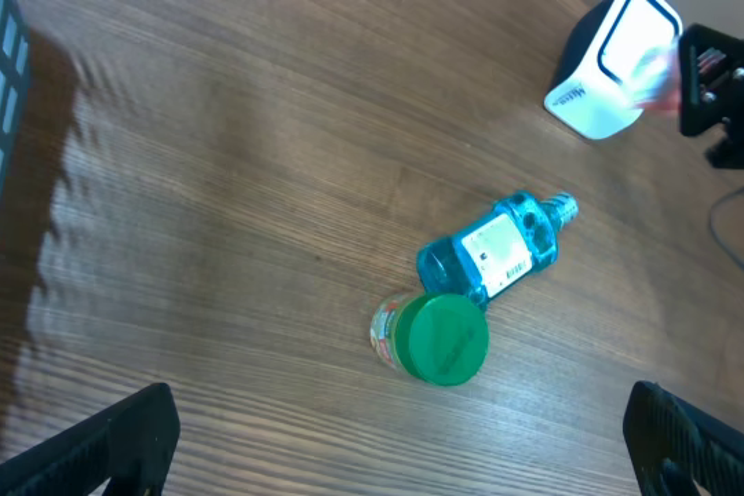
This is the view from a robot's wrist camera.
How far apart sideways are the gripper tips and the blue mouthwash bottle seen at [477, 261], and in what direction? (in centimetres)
6.4 cm to the right, approximately.
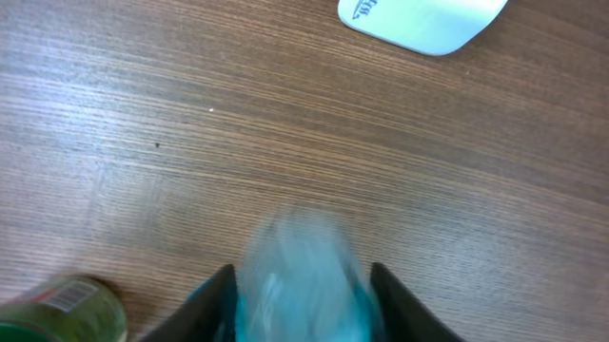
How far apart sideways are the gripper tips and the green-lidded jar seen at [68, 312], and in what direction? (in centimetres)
11.9 cm to the left, approximately.
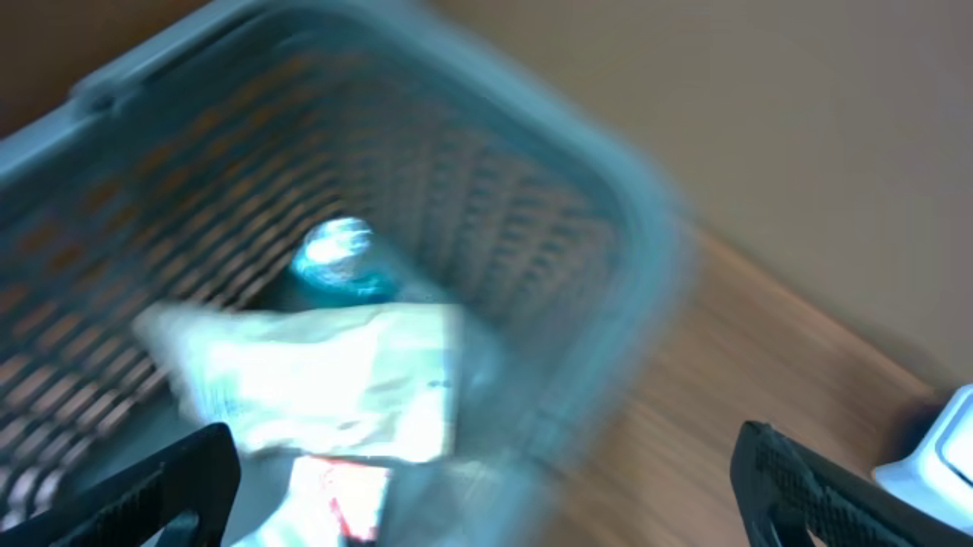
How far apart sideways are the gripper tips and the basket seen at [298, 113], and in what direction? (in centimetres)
13.6 cm to the left, approximately.
